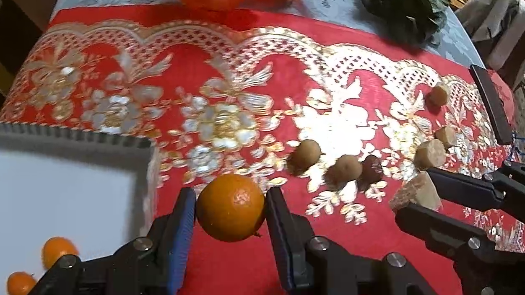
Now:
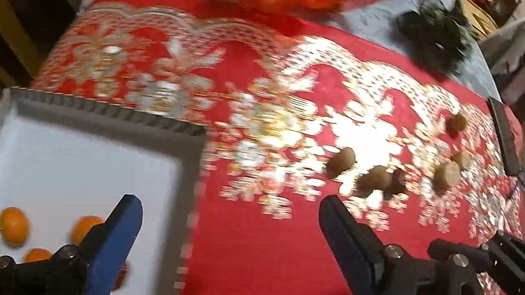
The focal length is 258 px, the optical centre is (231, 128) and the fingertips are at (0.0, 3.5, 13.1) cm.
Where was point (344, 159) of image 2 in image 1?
[307, 152]
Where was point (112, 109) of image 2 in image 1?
[64, 132]
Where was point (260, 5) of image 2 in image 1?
[207, 2]
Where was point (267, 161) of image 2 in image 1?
[222, 165]
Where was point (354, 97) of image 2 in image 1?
[317, 84]
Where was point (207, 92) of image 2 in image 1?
[157, 101]
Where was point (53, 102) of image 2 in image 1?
[15, 131]
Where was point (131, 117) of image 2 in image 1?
[81, 138]
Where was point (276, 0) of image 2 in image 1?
out of view
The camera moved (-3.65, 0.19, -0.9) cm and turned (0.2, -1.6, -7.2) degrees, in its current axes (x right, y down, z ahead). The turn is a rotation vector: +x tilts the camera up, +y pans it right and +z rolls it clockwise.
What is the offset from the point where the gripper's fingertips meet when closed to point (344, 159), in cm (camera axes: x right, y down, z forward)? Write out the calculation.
In image 1: (307, 152)
Lens distortion: too large to triangulate
Estimated depth ≈ 21.2 cm
Right of the camera ≈ 10.0 cm
Down from the camera ≈ 2.8 cm
Offset = (right, down, depth) − fingertips = (10.0, 2.8, 21.2) − (0.0, 3.5, 13.1) = (10.0, -0.7, 8.1) cm
Between the fingers? no
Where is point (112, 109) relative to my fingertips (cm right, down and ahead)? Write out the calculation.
In image 1: (64, 132)
Lens distortion: too large to triangulate
Estimated depth ≈ 19.5 cm
Right of the camera ≈ -9.7 cm
Down from the camera ≈ -1.5 cm
Offset = (right, down, depth) − fingertips = (-9.7, -1.5, 19.5) − (0.0, 3.5, 13.1) = (-9.7, -5.0, 6.4) cm
Between the fingers? no
